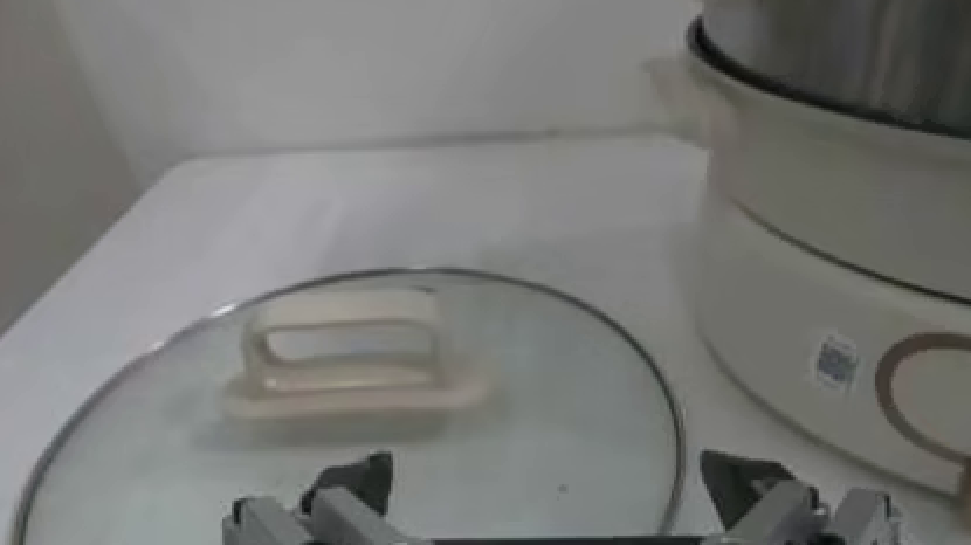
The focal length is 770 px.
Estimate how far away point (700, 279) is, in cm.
39.2
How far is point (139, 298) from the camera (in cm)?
47.7
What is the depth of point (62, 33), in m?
0.625
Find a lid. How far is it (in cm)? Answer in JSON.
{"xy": [457, 368], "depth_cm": 33.7}
